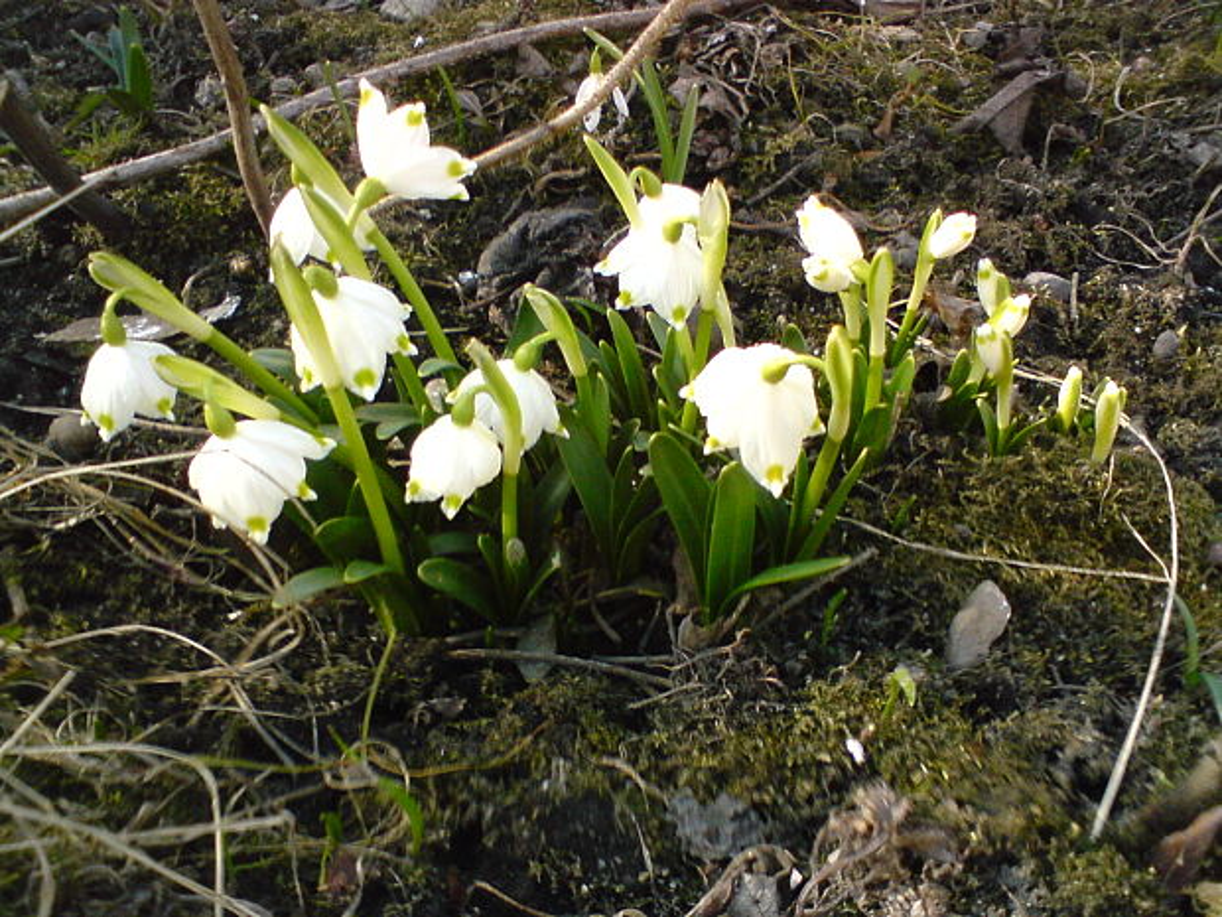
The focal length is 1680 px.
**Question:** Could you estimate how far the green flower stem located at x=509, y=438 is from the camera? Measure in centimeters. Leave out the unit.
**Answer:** 35.1

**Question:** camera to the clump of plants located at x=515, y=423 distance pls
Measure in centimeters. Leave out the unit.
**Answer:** 34.7

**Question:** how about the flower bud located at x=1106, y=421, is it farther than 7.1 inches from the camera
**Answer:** Yes.

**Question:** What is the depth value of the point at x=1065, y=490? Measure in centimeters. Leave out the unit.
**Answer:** 40.2

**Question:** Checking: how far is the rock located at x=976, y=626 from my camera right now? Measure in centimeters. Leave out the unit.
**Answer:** 37.7

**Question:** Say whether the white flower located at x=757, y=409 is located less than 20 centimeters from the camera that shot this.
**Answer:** No.

